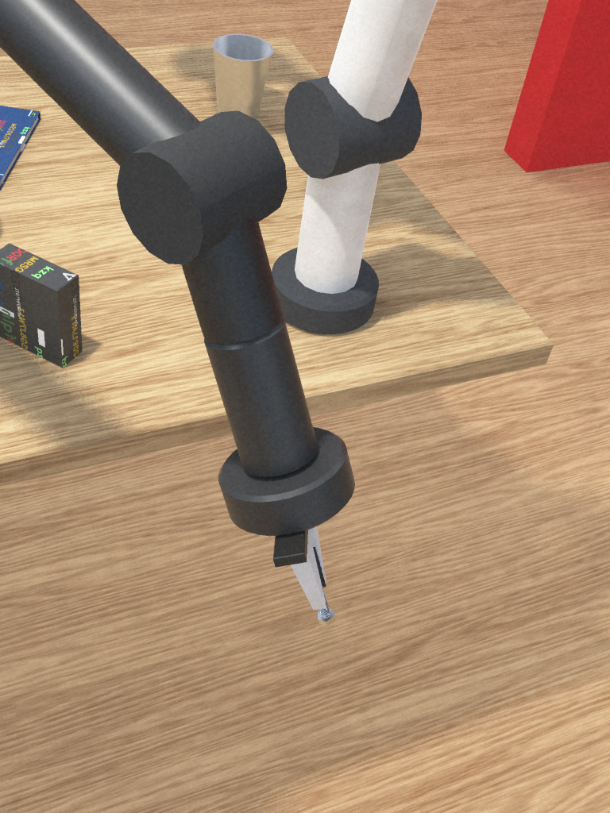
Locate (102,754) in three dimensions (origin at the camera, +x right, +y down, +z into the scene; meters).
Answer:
(-0.300, 0.517, 1.452)

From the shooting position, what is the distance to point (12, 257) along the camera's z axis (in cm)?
81.3

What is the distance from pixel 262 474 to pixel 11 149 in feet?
2.354

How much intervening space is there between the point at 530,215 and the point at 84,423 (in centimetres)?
210.0

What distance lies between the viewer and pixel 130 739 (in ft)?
4.836

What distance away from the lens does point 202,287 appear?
17.64 inches

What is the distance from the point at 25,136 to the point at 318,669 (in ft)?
3.122

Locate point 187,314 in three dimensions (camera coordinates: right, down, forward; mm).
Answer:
(-111, -87, 922)

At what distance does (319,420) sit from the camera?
2.008m

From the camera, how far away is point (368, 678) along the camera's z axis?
5.242 feet

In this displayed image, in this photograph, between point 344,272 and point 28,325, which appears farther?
point 344,272

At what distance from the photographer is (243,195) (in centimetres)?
42.8

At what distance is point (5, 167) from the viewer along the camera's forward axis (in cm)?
104.1

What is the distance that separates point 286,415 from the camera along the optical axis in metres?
0.480

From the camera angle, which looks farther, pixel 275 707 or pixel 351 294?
pixel 275 707

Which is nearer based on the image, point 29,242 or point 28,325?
point 28,325

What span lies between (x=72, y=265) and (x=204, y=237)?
570 millimetres

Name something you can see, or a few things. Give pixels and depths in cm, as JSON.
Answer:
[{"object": "cup", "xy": [241, 75], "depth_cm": 113.6}]
